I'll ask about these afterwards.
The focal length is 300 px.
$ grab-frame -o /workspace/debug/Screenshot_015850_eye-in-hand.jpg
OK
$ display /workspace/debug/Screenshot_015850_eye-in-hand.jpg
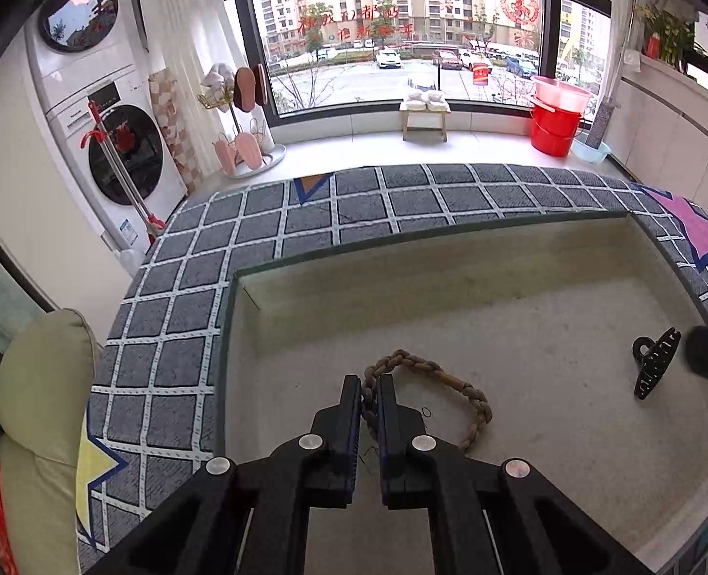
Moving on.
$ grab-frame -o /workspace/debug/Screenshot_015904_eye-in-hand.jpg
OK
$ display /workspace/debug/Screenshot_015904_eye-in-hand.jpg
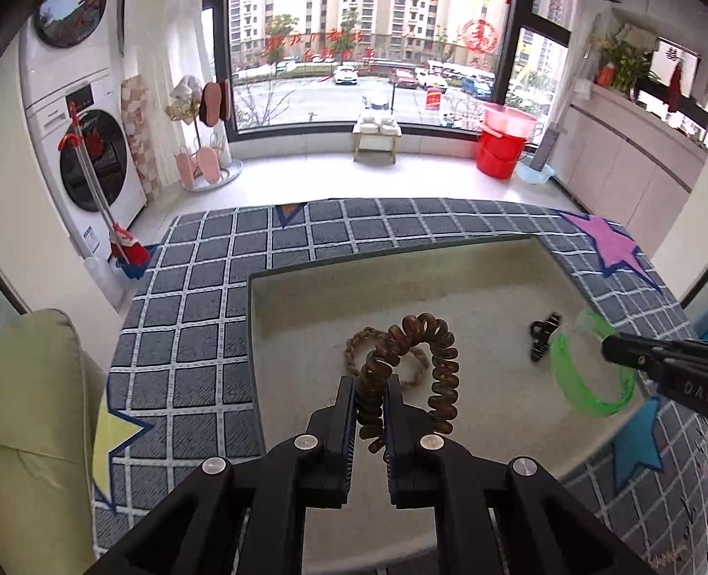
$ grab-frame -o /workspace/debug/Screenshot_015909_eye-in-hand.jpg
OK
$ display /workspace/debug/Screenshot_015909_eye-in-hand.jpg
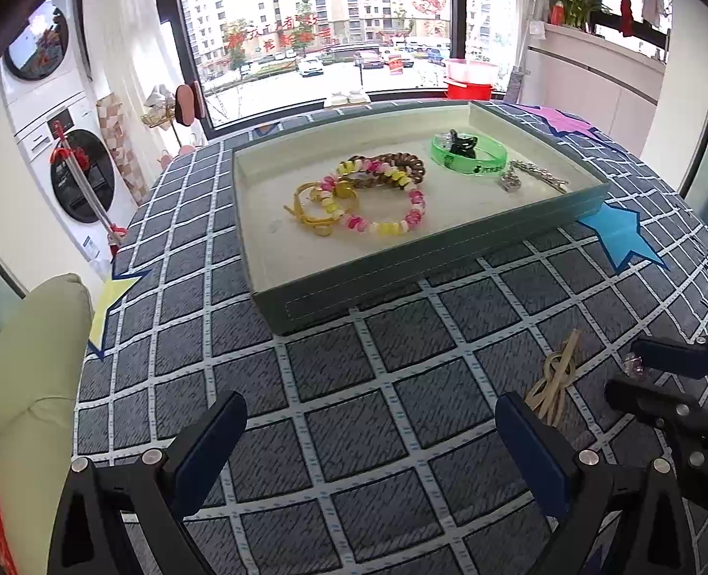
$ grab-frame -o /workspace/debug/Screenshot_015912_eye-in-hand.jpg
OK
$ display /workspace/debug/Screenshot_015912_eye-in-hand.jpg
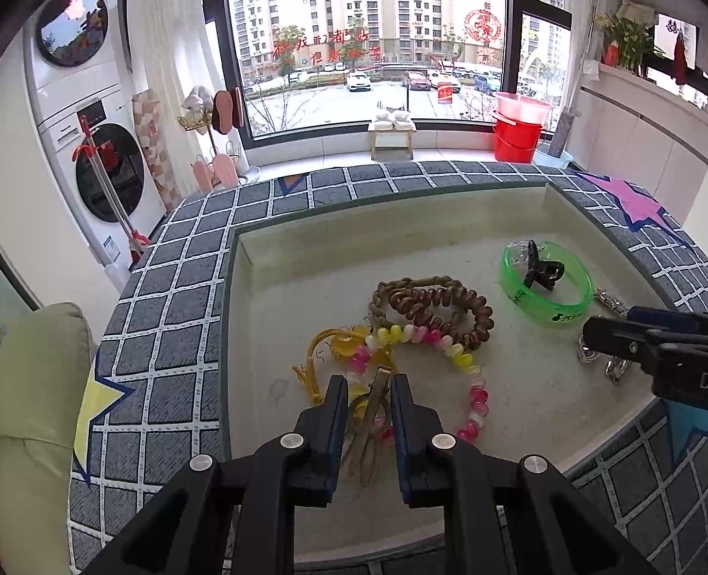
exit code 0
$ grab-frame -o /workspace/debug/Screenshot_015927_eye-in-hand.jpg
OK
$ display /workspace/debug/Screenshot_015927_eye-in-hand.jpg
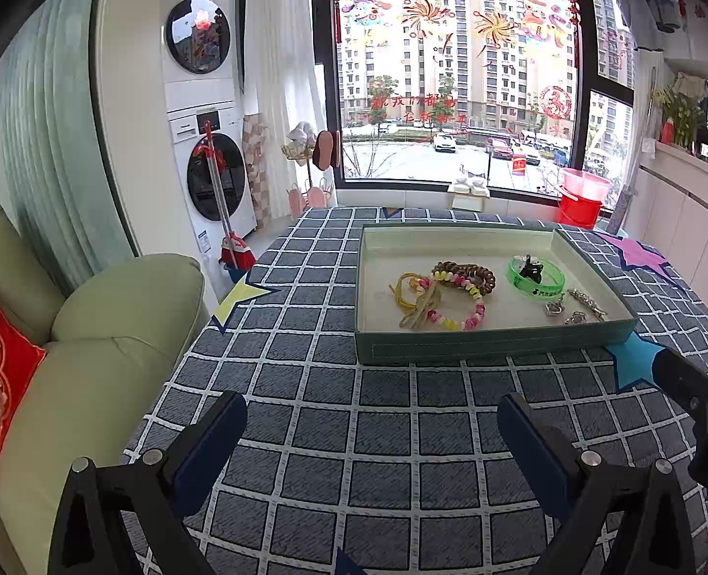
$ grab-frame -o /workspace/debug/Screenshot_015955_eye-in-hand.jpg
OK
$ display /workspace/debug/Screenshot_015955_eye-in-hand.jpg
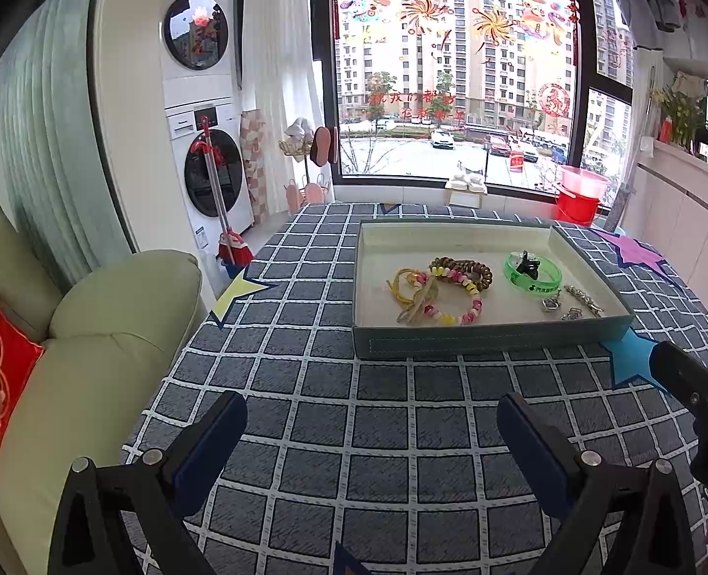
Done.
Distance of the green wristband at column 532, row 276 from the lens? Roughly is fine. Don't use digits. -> thirty-one centimetres
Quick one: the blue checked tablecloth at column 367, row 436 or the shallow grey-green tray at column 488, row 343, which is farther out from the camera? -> the shallow grey-green tray
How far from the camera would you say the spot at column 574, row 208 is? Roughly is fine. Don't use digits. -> one hundred forty-nine centimetres
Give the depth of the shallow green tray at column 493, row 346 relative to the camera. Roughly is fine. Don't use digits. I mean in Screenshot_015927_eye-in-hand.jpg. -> twenty-two centimetres
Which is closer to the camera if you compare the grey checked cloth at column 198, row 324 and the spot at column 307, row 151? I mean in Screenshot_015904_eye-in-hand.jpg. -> the grey checked cloth at column 198, row 324
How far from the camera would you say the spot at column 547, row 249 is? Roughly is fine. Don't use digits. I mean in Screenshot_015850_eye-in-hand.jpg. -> sixteen centimetres
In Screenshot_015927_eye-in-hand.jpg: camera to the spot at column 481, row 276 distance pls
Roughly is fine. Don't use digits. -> thirty-one centimetres
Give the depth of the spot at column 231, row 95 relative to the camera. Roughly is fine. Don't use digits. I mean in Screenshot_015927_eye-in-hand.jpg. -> one hundred thirty-eight centimetres
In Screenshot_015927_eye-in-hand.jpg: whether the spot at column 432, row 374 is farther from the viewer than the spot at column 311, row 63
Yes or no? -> no
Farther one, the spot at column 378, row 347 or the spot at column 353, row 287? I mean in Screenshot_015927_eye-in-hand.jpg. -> the spot at column 353, row 287
